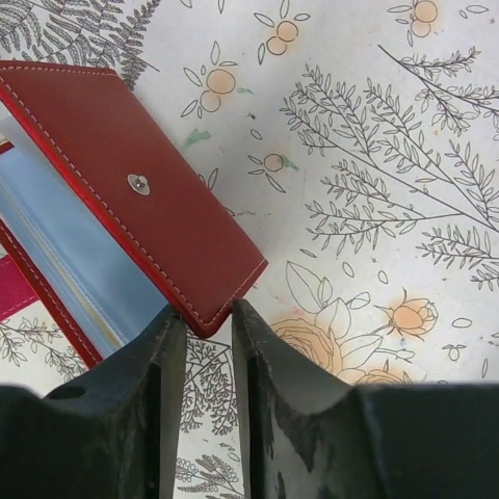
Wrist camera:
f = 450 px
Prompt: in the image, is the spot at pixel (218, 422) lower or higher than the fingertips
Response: lower

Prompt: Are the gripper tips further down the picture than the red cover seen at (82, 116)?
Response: yes

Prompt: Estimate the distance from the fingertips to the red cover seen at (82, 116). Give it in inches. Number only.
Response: 3.0

